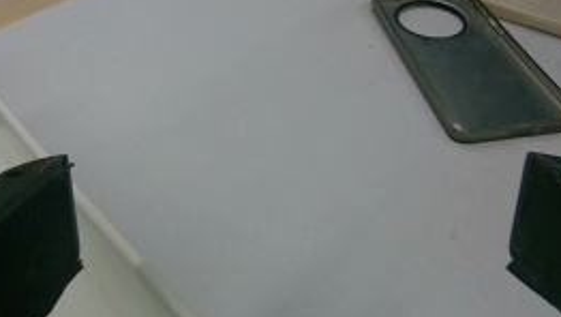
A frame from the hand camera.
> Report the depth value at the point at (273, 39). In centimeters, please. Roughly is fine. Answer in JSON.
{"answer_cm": 35}
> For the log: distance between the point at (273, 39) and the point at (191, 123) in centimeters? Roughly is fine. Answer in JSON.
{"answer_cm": 11}
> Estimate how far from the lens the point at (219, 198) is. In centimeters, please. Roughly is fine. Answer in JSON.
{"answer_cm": 24}
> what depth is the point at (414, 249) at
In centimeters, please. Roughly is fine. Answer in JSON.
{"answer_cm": 23}
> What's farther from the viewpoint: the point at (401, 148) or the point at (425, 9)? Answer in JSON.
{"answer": "point at (425, 9)"}
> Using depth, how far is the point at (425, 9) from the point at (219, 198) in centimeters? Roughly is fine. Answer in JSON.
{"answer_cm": 25}
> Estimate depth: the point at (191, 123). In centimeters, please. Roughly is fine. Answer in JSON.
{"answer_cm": 28}
